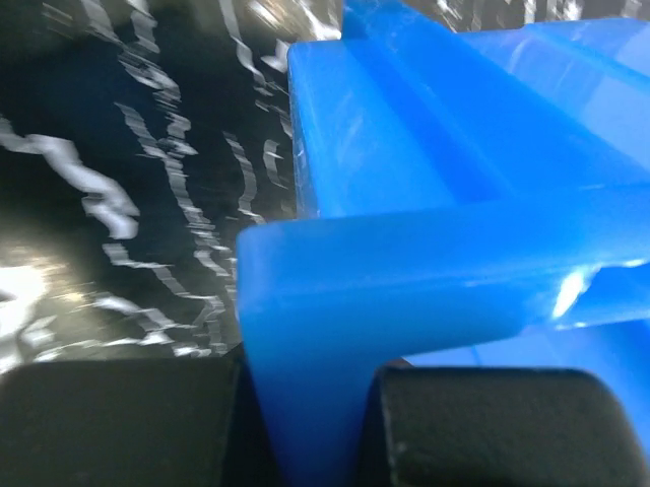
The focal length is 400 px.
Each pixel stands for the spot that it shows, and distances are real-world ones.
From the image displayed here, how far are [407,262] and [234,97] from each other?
168 millimetres

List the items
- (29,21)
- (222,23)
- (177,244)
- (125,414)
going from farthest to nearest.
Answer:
(177,244) → (222,23) → (29,21) → (125,414)

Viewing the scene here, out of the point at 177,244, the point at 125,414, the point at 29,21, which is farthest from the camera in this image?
the point at 177,244

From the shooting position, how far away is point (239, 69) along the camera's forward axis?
0.610ft

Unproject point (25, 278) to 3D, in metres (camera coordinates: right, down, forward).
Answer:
(-0.124, 0.013, 0.161)

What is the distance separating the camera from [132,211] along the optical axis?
0.179m

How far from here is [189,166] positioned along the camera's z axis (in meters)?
0.188

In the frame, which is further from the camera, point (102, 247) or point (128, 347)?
point (128, 347)

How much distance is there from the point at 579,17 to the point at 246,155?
368 mm

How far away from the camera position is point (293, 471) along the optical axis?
6.7cm

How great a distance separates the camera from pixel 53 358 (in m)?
0.180

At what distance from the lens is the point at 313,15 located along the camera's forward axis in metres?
0.199

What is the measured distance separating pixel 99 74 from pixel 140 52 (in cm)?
1.9

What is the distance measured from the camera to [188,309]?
21.7 cm

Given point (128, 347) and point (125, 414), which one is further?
point (128, 347)

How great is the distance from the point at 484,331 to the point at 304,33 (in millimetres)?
192

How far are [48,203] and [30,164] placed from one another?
0.016 metres

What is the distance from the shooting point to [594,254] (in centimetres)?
5.0

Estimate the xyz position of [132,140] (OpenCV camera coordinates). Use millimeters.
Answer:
(-83, -46, 168)

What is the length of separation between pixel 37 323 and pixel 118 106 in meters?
0.100

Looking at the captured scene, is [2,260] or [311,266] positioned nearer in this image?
[311,266]

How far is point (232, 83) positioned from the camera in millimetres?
186

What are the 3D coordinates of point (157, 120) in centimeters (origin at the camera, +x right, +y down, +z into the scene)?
(-7.3, -5.5, 17.1)
